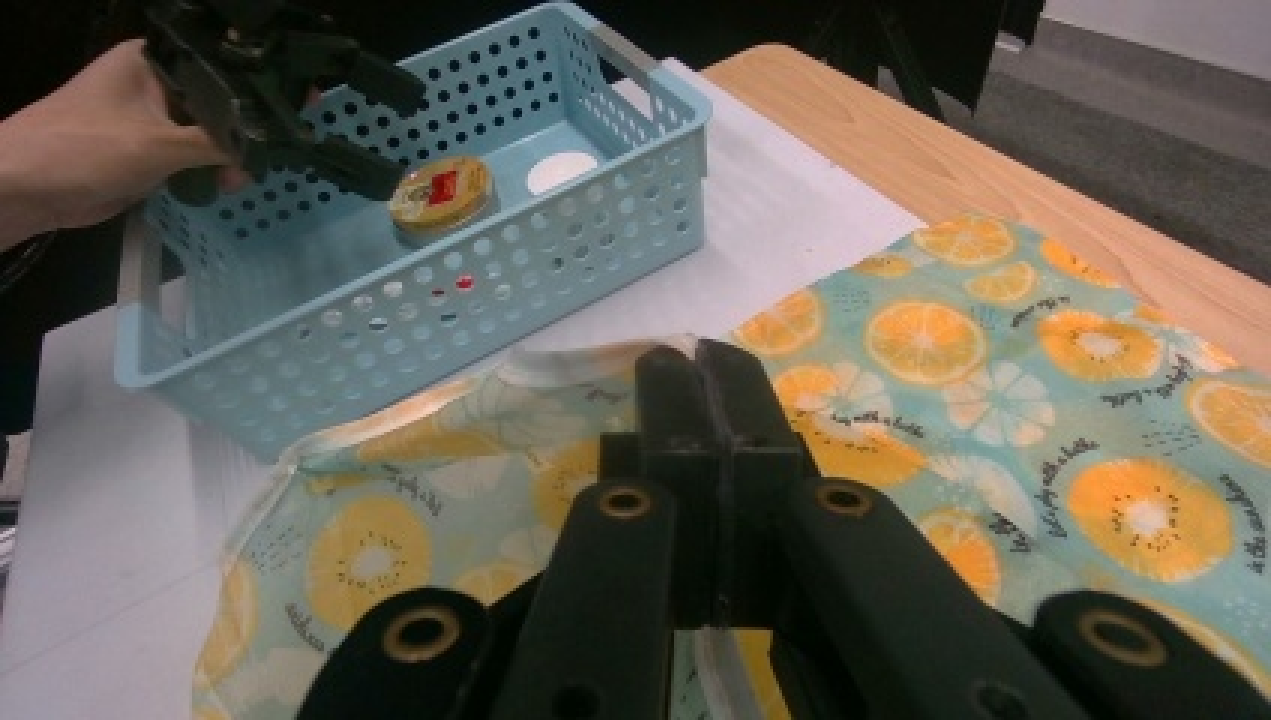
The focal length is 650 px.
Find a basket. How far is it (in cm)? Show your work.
Position in the image: (325, 319)
Endpoints: (117, 371), (684, 84)
Apparent size = √((684 − 117)² + (371 − 84)²) = 635 px
True size ≈ 29.1 cm
Depth = focal length × true size / apparent size = 650 × 29.1 / 635 = 29.8 cm
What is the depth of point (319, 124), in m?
0.42
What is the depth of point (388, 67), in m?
0.39
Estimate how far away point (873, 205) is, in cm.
37.3
